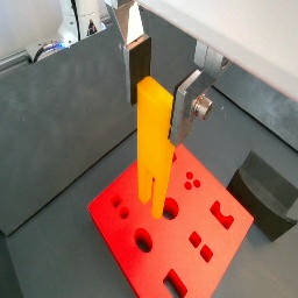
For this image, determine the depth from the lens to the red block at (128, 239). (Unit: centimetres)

32.5

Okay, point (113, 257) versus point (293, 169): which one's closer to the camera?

point (113, 257)

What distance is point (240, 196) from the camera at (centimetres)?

39.8

